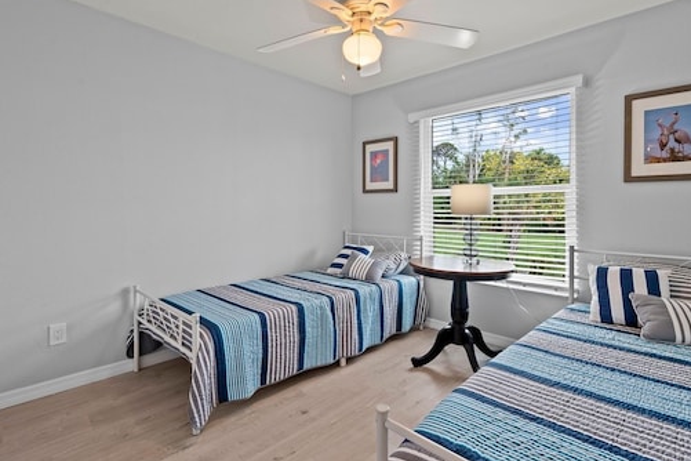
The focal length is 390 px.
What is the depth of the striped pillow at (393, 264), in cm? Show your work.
Endpoints: (379, 259), (409, 259)
True span ≈ 28.4 cm
Span in pixels = 409 - 379 = 30 px
Distance = focal length · true span / span in pixels = 390 · 28.4 / 30 = 369.2 cm
